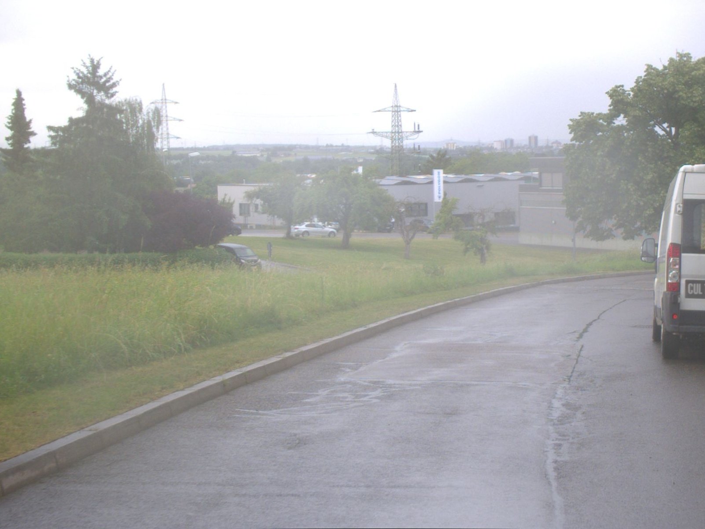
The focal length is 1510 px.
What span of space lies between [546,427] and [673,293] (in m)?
6.87

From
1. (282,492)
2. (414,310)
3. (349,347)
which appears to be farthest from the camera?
(414,310)

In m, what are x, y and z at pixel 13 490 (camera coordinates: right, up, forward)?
(-1.97, -1.31, 8.84)

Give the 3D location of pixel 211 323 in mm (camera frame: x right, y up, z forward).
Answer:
(-1775, -735, 19030)

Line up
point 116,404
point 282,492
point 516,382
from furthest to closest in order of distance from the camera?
point 516,382, point 116,404, point 282,492

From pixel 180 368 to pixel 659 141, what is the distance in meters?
53.2

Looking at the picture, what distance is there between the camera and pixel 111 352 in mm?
15245

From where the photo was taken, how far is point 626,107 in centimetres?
6404

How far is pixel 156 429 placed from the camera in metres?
12.0

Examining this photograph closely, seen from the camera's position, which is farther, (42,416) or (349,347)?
(349,347)

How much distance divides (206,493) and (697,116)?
5729 centimetres

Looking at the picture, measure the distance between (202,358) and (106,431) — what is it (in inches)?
252

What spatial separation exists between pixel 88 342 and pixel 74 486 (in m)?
5.33

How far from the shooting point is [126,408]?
40.0ft

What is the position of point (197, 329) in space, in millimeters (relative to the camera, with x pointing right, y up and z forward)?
(-1893, -786, 18423)

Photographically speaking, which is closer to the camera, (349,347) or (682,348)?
(682,348)

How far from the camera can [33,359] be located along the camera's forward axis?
43.5 feet

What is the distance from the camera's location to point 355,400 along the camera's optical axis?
48.8 ft

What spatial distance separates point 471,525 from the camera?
26.9ft

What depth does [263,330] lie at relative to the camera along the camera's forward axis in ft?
69.1

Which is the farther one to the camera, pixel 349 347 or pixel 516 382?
pixel 349 347

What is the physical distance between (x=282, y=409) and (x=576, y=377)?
4.34 meters

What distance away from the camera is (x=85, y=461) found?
33.4 ft
